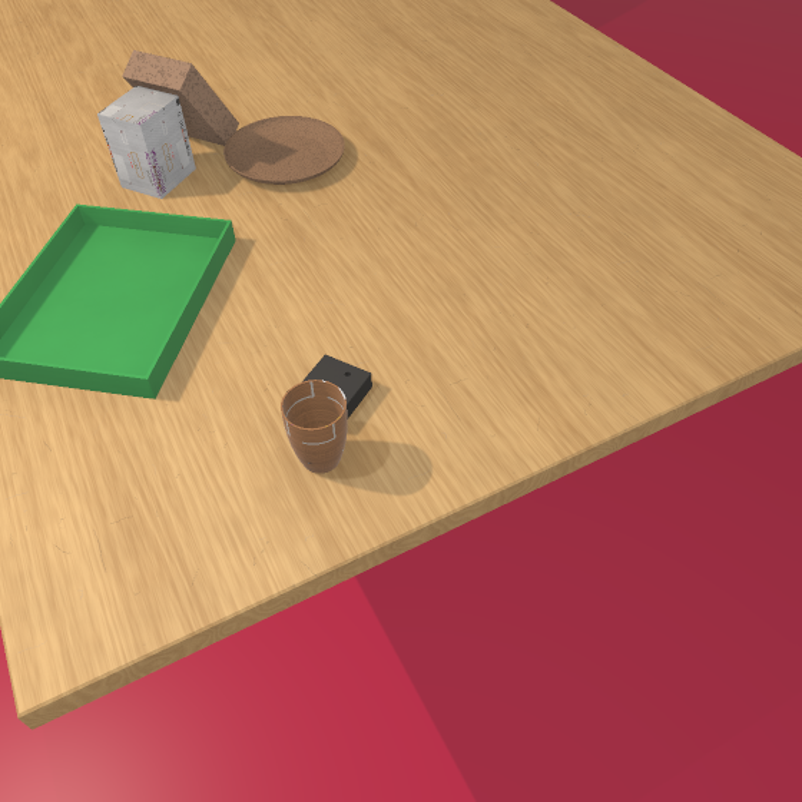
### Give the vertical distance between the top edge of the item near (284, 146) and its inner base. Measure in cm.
1.5 cm.

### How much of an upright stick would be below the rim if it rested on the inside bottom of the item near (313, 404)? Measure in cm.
6.8 cm.

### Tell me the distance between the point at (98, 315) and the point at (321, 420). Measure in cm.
29.1 cm.

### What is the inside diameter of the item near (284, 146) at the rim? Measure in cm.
15.0 cm.

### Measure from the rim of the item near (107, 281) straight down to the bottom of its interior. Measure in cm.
2.5 cm.

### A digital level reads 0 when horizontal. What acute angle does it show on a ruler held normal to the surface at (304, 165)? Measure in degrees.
90°.

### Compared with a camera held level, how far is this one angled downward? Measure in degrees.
50°.

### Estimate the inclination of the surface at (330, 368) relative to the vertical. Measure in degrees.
90°.

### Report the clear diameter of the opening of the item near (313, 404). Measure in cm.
5.0 cm.

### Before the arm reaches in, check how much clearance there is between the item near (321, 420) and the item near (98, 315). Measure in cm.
15.0 cm.

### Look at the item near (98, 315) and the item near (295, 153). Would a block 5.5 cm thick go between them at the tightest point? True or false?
True.

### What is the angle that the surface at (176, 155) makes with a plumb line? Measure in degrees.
0°.

